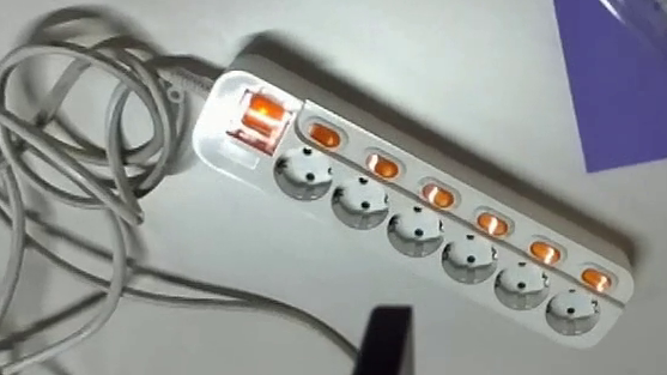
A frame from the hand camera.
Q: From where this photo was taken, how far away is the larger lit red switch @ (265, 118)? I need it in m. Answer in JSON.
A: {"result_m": 0.583}
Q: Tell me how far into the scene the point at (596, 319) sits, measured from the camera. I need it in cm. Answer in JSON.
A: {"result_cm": 59.8}
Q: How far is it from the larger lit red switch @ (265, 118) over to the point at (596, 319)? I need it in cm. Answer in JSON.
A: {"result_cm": 26.6}
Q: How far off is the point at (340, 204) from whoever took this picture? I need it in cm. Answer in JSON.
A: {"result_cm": 61.0}
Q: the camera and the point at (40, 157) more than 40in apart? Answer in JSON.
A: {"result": false}
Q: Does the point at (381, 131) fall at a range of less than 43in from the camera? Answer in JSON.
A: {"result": true}
